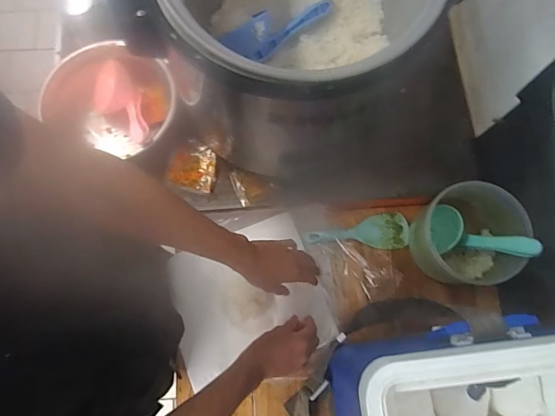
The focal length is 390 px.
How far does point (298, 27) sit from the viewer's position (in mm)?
636

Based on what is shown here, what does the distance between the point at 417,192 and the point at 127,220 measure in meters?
0.506

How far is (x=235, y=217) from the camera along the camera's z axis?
734 mm

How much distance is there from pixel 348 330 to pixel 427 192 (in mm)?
286

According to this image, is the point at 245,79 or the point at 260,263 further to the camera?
the point at 260,263

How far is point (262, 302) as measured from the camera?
0.684 m

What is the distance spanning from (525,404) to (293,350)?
319 millimetres

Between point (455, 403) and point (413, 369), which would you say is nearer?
point (413, 369)

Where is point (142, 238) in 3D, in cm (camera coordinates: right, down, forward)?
(-15.4, 3.5, 44.9)

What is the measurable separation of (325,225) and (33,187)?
0.474 m

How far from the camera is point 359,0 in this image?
637 millimetres

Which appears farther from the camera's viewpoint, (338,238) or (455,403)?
(338,238)

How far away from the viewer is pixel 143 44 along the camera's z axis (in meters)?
0.484

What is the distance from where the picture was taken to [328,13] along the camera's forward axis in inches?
25.25

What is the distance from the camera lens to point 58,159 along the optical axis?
379 mm

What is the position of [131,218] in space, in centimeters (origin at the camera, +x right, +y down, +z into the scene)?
(-16.2, 1.2, 43.6)

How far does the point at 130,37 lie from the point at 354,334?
563 millimetres

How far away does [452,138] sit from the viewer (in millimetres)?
743

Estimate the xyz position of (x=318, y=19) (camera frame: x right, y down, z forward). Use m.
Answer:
(0.067, -0.308, 0.644)

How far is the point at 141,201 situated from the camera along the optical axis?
0.438m

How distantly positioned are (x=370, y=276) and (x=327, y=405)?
232 millimetres

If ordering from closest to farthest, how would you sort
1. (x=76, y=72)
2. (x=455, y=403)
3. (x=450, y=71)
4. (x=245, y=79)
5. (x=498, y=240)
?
(x=245, y=79) < (x=455, y=403) < (x=498, y=240) < (x=76, y=72) < (x=450, y=71)

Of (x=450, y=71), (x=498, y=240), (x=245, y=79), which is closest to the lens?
(x=245, y=79)
